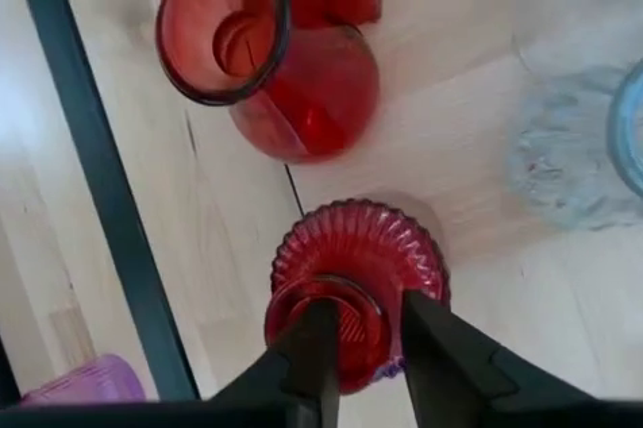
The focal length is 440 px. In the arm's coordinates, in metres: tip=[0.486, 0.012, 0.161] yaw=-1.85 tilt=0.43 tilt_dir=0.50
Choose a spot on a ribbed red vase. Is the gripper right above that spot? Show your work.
Ribbed red vase: at (354, 257)
Where the gripper would land: (363, 315)
Offset right in the image ~ -0.007 m
Offset up in the image ~ 0.013 m
Image right, in the arm's axes = (cos(yaw), sin(yaw)) = (cos(-1.85), sin(-1.85)) = (-0.276, -0.961)
Image up, in the arm's axes = (-sin(yaw), cos(yaw)) = (0.961, -0.276)
Move = offset right * image right + offset up * image up = -0.007 * (-0.276, -0.961) + 0.013 * (0.961, -0.276) = (0.014, 0.003) m
Goal = tip + move = (0.486, 0.012) + (0.014, 0.003) = (0.500, 0.015) m
Distance to move = sqrt(0.014**2 + 0.003**2) = 0.014 m
Lined up (within 0.02 m)? 0.014 < 0.02, so yes
